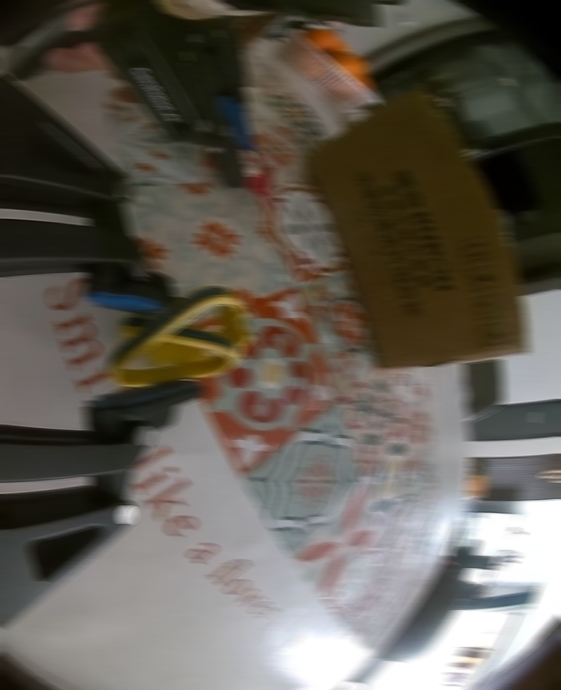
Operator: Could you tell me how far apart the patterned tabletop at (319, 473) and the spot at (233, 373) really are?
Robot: Roughly 10.6 cm in a straight line.
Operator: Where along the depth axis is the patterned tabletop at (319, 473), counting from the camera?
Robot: Estimated at 18.4 cm.
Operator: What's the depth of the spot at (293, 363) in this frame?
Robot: Looks like 18.1 cm.
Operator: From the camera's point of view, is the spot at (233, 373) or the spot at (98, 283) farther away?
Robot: The spot at (233, 373) is farther.
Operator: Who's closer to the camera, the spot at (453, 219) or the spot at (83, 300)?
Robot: Going with the spot at (83, 300).
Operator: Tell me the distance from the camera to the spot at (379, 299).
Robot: It's about 22.1 cm away.
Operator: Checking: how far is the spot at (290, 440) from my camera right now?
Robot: Approximately 17.2 cm.
